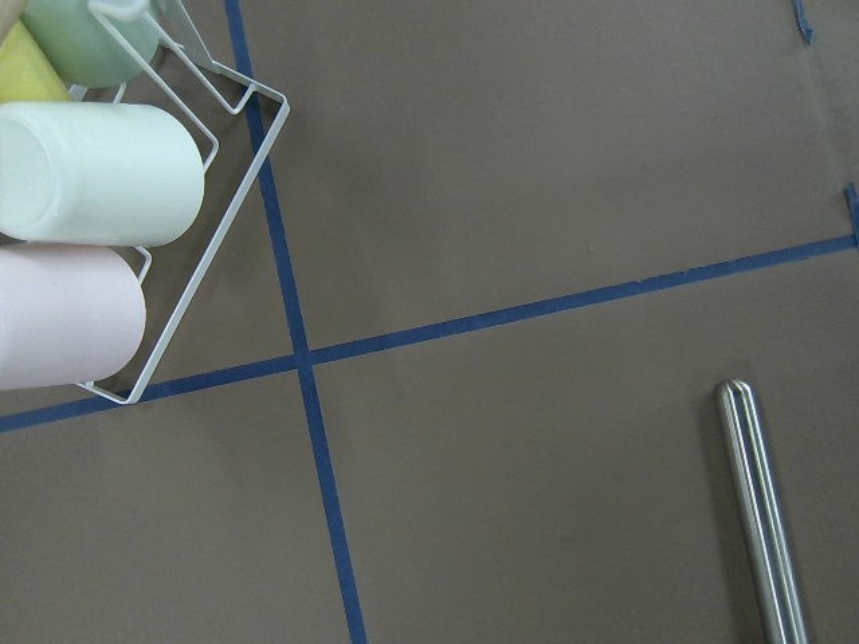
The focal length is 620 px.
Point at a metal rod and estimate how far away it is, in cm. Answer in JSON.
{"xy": [741, 421], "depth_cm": 40.9}
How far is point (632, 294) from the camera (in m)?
0.429
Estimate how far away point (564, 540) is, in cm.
41.0
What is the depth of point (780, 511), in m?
0.410
